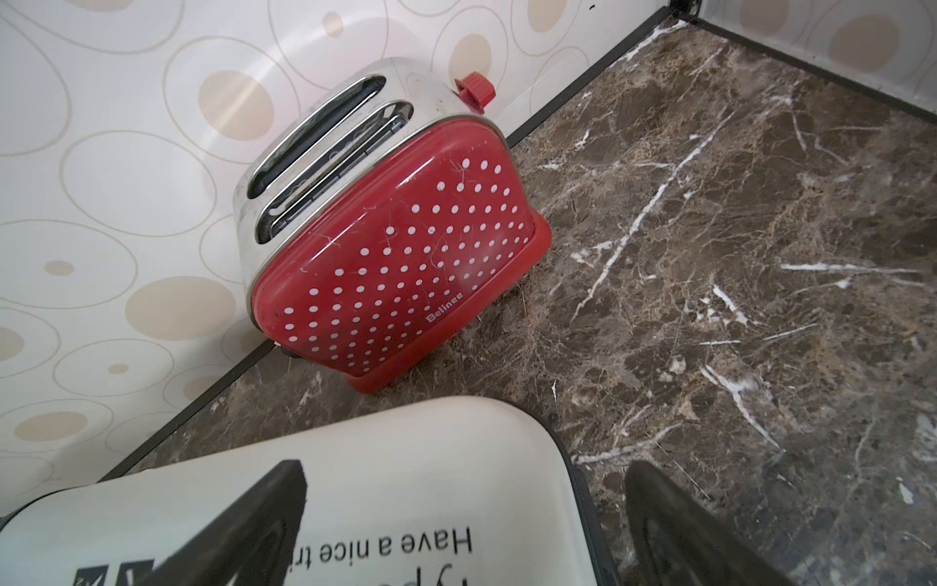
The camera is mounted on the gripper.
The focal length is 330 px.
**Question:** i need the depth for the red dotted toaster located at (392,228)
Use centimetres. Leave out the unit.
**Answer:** 24.1

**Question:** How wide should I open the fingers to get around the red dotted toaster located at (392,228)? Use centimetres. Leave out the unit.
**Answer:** 23.0

